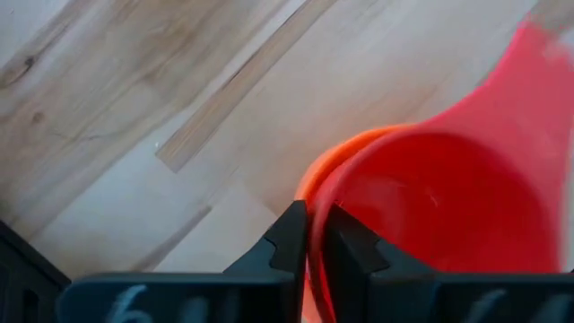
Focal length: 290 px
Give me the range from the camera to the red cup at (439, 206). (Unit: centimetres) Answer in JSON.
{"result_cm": 14.0}
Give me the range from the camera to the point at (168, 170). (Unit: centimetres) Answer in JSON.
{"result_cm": 16.2}
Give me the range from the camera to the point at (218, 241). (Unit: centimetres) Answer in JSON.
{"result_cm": 16.6}
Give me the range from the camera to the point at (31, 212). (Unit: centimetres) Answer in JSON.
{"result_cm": 15.9}
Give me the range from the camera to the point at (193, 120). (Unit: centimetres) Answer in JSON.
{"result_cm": 16.2}
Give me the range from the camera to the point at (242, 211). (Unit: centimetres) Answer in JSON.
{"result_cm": 16.6}
